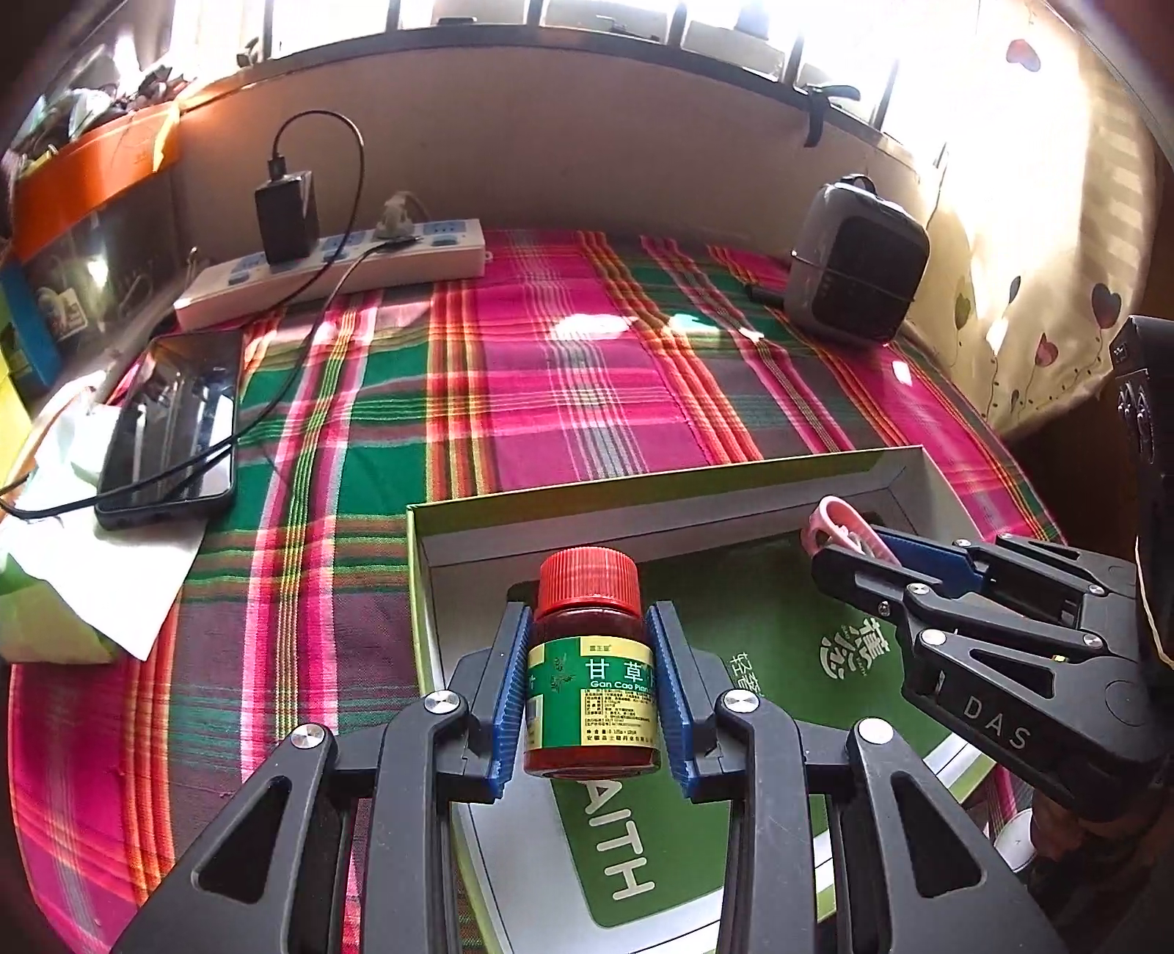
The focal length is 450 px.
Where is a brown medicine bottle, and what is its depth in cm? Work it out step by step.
Location: (588, 664)
Opposite edges: (527, 663), (653, 663)
Apparent size = 653 - 527 = 126 px
True size ≈ 2.7 cm
Depth = focal length * true size / apparent size = 450 * 2.7 / 126 = 9.6 cm
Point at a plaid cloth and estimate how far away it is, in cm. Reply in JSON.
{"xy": [593, 356], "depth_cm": 24.5}
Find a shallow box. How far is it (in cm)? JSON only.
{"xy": [711, 538], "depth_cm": 17.2}
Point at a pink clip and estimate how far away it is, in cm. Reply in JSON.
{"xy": [833, 518], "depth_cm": 15.7}
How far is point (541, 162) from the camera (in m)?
0.353
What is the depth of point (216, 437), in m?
0.159
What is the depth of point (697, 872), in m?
0.097
